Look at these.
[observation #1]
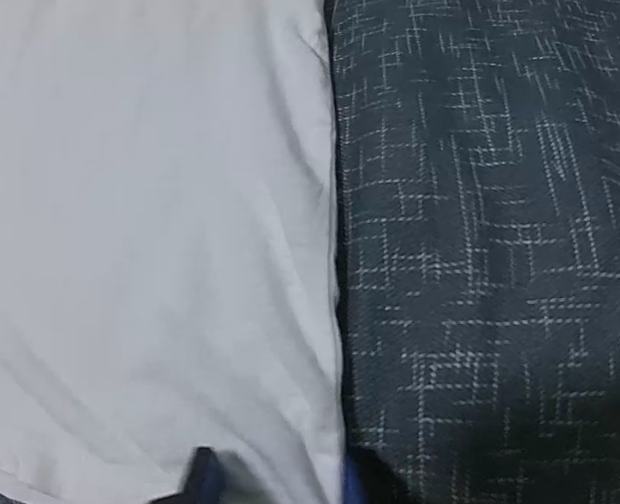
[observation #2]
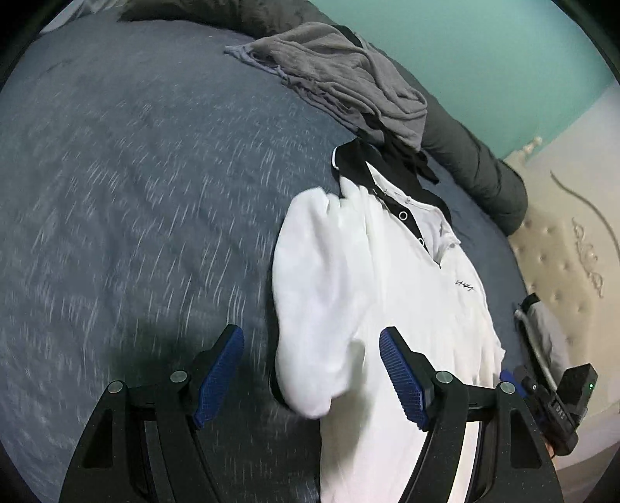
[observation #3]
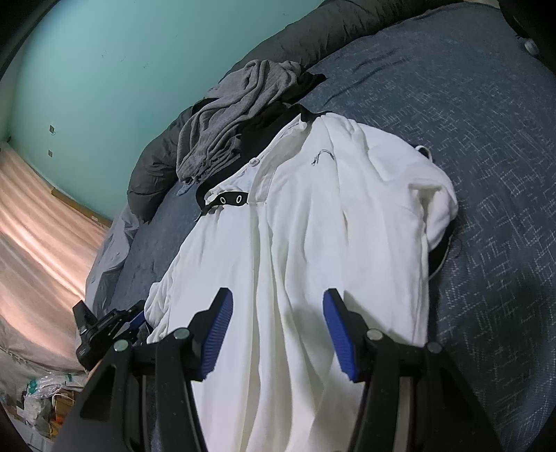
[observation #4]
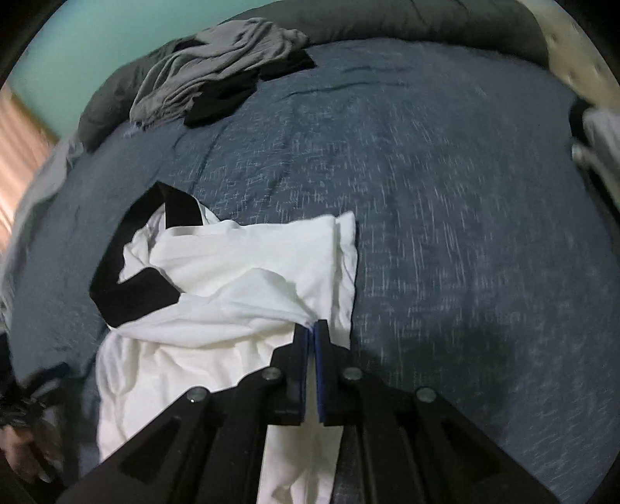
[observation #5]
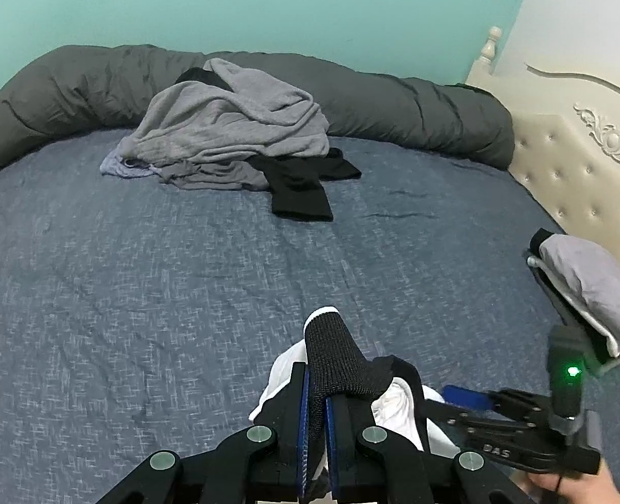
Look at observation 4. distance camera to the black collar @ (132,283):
15 centimeters.
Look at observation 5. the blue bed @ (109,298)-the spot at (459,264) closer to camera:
The blue bed @ (109,298).
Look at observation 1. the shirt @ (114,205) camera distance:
16 centimeters.
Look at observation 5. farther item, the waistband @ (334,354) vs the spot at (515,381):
The spot at (515,381).
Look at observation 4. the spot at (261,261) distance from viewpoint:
16 centimeters.
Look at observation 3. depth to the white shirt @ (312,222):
17 centimeters.
